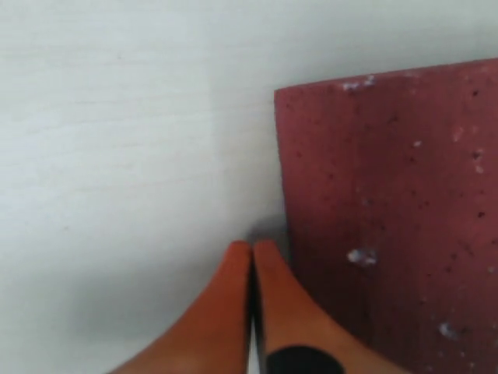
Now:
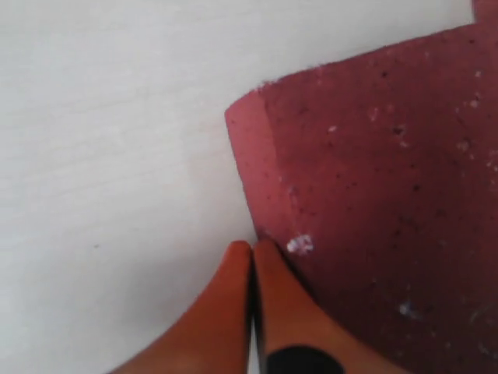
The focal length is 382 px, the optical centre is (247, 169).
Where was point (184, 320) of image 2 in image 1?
on the gripper
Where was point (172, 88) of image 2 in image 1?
out of view
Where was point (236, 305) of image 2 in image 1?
on the gripper
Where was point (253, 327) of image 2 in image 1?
on the gripper
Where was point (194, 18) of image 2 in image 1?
out of view
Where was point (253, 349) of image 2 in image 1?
on the gripper
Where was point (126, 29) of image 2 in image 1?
out of view
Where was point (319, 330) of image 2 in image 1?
on the gripper
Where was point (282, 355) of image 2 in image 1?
on the gripper
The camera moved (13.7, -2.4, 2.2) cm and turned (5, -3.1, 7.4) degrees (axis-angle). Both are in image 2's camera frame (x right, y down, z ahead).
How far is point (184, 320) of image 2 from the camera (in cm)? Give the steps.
In image 1: it moves with the camera, so can't triangulate
Estimated depth ≈ 7.5 cm
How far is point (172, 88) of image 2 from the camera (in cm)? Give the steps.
In image 1: out of view, so can't triangulate
Estimated depth ≈ 13.7 cm
